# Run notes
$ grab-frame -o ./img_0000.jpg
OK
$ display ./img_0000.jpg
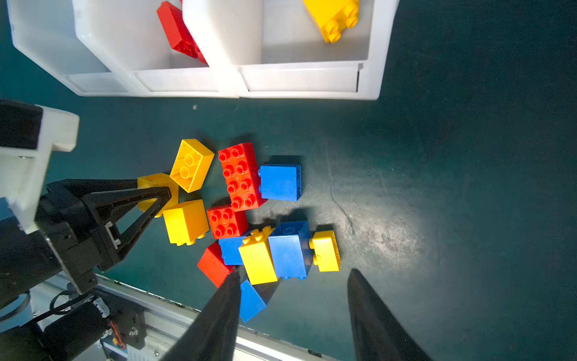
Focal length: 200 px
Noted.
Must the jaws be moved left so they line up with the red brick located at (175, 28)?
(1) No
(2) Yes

2

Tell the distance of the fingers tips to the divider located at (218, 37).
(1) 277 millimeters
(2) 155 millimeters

2

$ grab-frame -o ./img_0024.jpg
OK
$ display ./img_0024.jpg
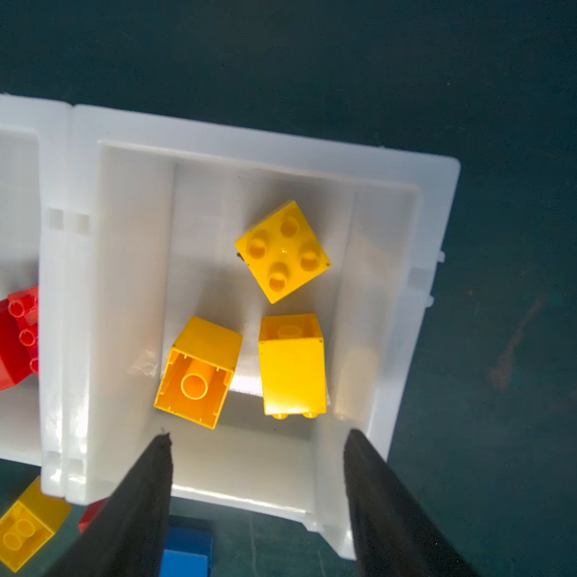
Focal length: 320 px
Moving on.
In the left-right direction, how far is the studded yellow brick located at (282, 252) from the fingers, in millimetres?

right by 16 millimeters

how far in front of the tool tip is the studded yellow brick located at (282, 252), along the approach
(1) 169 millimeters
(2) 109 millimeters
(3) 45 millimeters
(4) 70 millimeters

4

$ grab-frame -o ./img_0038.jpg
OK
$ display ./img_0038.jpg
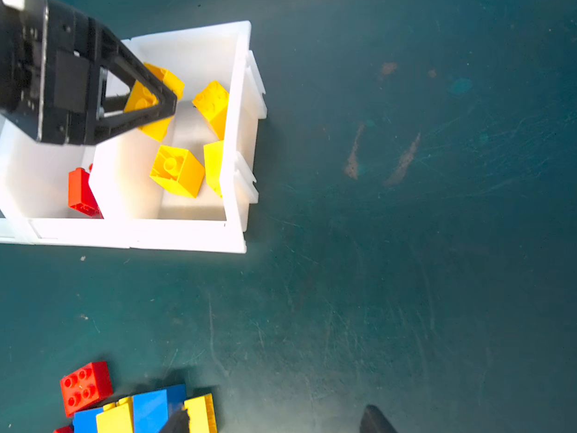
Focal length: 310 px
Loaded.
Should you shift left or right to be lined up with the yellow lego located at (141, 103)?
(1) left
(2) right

1

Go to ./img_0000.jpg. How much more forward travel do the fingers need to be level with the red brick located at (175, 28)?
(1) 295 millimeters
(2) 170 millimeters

2

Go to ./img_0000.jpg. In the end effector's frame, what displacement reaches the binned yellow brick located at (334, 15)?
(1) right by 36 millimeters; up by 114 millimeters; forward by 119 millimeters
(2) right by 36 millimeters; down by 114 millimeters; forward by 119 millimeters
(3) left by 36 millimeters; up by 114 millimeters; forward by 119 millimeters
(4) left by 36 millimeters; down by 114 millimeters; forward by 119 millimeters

1

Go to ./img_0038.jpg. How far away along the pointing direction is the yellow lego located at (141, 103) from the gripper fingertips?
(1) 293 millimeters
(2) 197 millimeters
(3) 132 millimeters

2

